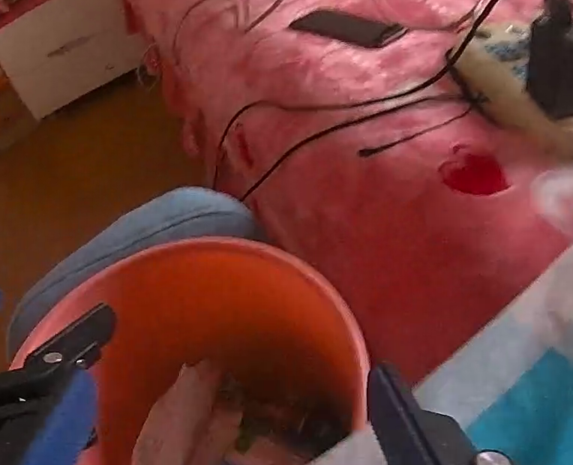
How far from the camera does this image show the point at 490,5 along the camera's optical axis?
0.51 m

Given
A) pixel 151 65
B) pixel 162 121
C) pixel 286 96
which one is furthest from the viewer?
pixel 162 121

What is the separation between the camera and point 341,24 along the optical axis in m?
0.53

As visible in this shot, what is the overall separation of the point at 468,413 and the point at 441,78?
0.36 metres

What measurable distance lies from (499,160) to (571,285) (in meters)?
0.20

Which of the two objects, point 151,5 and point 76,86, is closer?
point 151,5

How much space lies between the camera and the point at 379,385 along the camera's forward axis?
0.352 feet

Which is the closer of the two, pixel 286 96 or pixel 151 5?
pixel 286 96

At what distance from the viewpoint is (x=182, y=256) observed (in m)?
0.29

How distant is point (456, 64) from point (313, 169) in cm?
18.4

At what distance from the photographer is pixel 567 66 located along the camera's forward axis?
27.4 centimetres

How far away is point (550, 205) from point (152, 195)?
101.4 cm

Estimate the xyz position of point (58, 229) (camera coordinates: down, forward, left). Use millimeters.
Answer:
(-12, 1155, 622)

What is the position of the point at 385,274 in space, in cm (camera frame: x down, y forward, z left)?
(2.8, 31.0, -6.8)

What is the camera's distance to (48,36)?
133.6 cm

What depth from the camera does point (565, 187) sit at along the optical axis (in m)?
0.29

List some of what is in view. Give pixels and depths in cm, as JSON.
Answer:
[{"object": "pack", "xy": [173, 441], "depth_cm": 29.7}]

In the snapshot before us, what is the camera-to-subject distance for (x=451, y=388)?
130 millimetres
